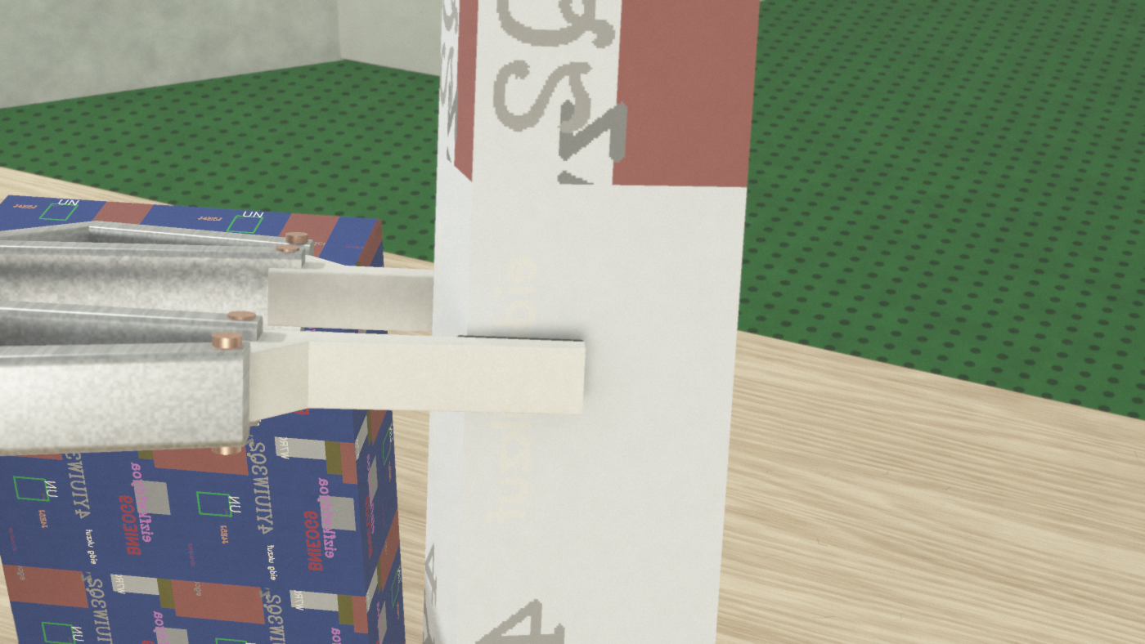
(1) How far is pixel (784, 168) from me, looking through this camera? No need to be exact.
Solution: ~109 inches
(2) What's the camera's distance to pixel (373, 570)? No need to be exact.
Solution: ~19 inches
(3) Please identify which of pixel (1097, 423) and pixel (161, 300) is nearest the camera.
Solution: pixel (161, 300)
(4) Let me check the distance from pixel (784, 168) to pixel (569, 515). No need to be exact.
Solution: ~98 inches
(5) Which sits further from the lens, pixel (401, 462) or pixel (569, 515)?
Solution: pixel (401, 462)
